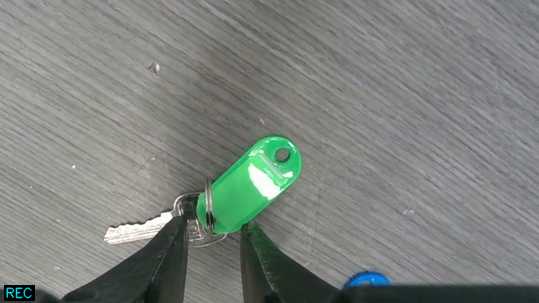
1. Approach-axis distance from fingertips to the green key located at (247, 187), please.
about 0.010 meters
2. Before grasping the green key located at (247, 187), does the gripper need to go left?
nope
